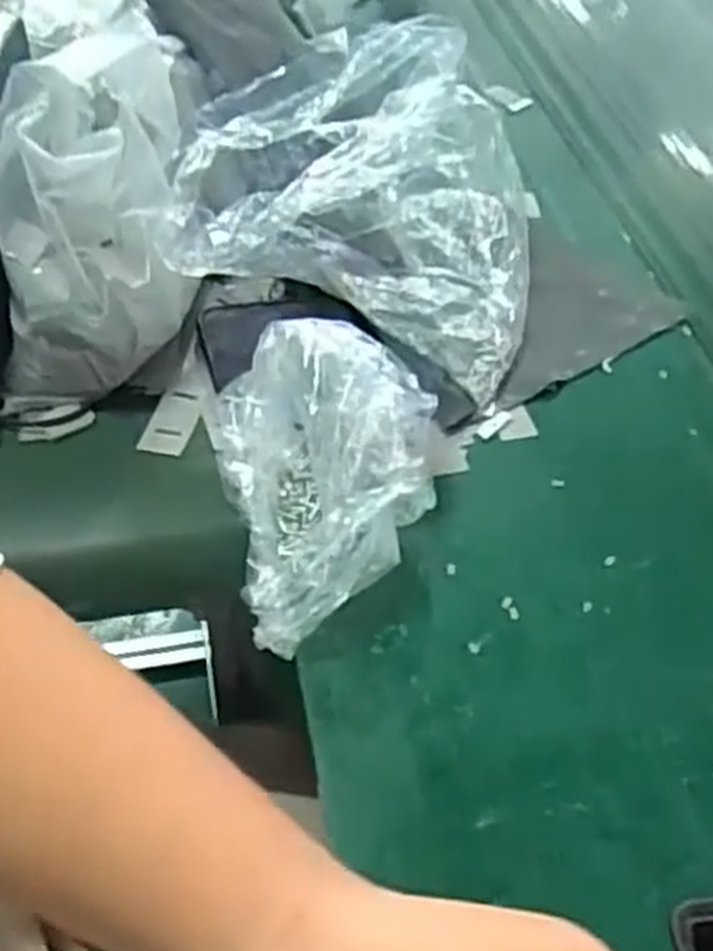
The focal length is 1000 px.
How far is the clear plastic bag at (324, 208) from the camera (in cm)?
60.2
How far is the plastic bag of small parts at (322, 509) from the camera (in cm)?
50.2
